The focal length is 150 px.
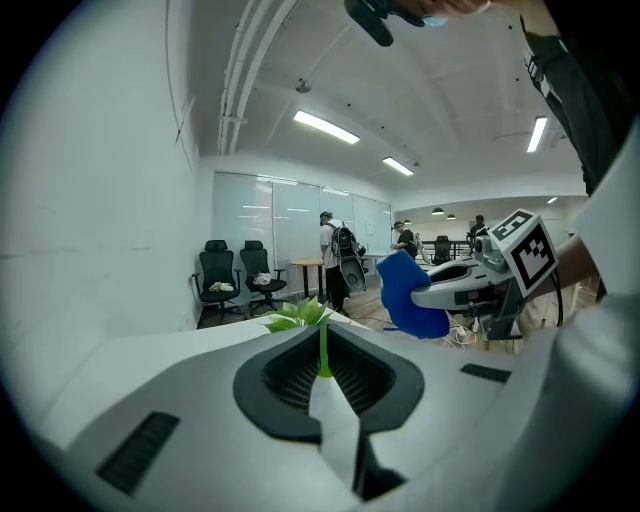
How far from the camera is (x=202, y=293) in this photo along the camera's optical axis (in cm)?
163.0

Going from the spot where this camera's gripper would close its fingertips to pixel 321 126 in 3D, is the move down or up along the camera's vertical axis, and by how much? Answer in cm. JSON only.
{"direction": "up", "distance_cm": 194.1}

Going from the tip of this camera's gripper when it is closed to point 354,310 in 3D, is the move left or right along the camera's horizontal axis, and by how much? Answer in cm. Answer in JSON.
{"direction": "right", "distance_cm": 48.0}

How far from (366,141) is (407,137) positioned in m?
1.133

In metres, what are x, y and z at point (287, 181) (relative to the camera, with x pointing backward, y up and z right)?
(-2.782, 1.443, -0.686)

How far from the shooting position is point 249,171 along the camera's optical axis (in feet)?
7.665

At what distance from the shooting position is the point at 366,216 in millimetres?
4143

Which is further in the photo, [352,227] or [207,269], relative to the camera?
[352,227]

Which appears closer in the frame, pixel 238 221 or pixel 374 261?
pixel 238 221

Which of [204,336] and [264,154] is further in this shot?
[264,154]

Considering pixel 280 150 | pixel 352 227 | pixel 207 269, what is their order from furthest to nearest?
pixel 352 227 > pixel 280 150 > pixel 207 269

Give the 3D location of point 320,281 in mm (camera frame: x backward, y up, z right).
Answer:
(-2887, -526, -34)

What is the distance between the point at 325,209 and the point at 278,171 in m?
1.280

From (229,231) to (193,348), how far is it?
2324mm

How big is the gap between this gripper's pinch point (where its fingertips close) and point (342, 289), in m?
2.031

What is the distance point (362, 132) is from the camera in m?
2.648

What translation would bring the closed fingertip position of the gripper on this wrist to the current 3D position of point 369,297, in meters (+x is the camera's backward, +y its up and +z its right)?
(-2.533, -0.738, 0.855)

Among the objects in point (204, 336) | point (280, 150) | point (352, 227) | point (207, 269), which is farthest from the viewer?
point (352, 227)

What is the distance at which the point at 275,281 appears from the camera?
2390mm

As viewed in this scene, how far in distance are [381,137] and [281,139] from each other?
7.267 feet

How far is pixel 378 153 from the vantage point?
11.081ft

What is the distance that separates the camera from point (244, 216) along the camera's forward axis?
7.782 feet

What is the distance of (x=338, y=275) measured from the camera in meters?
2.057

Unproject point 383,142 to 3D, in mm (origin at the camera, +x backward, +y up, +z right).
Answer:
(-2941, 2637, 1439)

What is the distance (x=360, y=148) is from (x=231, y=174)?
9.653 feet

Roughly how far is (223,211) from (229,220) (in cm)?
17.8

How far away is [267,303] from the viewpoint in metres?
2.247
